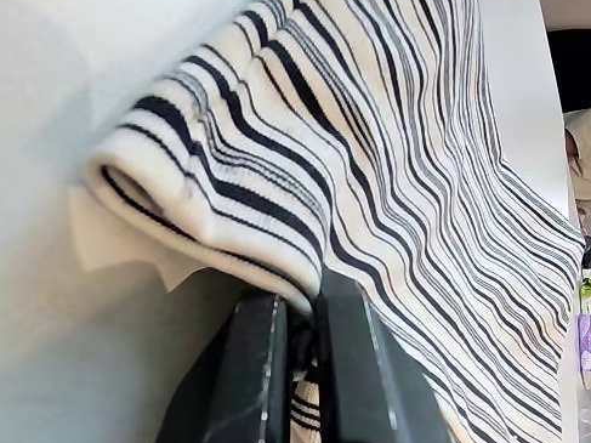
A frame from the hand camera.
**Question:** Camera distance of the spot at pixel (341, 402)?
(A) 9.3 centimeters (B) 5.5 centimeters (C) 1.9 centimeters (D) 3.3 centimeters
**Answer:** (B)

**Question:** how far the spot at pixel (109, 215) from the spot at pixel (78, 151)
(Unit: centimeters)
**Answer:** 1.3 centimeters

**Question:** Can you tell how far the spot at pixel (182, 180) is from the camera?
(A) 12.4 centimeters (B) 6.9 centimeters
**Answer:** (B)

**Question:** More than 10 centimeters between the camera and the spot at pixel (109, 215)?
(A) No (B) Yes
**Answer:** (A)

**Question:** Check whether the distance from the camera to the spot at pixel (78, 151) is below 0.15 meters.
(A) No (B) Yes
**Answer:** (B)

